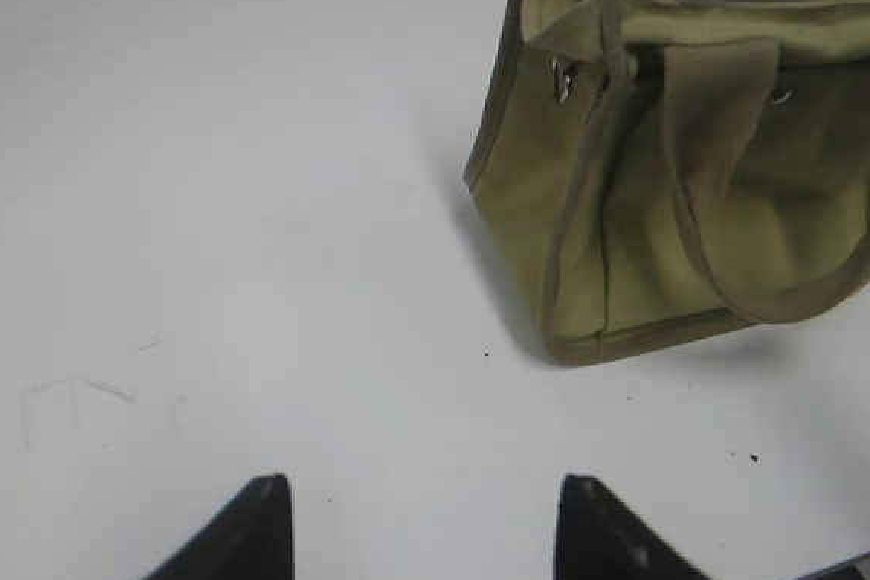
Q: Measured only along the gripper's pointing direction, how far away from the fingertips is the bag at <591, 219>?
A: Roughly 27.2 cm.
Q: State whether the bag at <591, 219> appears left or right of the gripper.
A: Right.
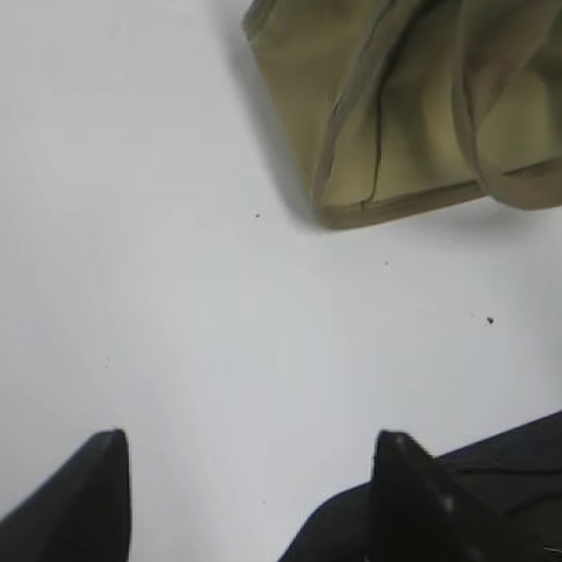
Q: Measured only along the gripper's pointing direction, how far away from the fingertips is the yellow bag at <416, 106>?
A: Roughly 27.0 cm.
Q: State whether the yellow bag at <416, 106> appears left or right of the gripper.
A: Right.
